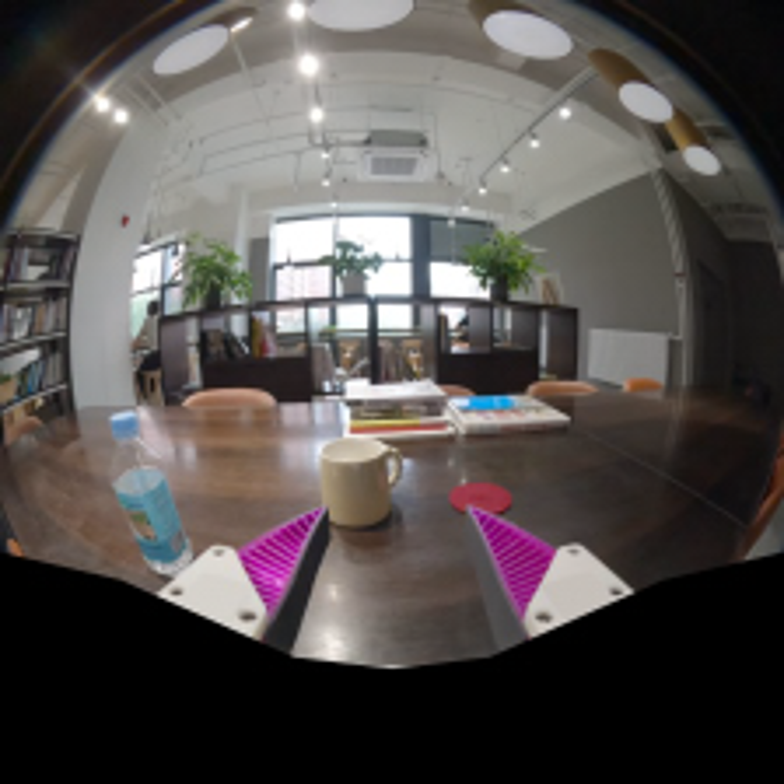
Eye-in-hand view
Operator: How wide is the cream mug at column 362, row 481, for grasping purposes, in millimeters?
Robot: approximately 88 mm
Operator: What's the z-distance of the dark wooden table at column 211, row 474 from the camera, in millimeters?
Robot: approximately 458 mm
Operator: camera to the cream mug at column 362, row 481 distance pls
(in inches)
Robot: approximately 13.2 in
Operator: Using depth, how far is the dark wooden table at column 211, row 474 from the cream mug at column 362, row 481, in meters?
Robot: approximately 0.314 m
